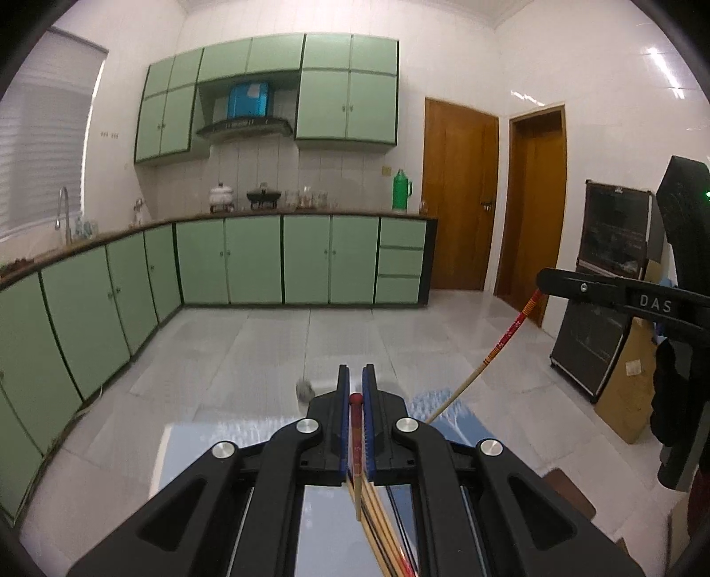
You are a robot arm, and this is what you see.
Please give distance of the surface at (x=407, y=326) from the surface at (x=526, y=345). 95.4 cm
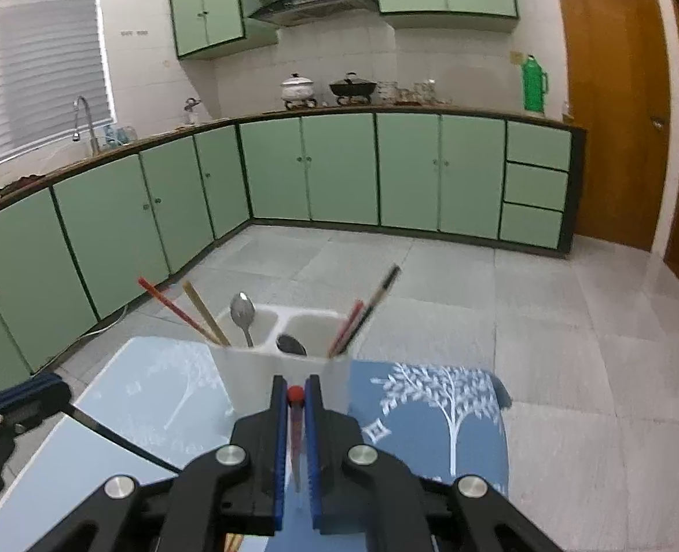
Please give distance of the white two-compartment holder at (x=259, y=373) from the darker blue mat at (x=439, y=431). 21.5 cm
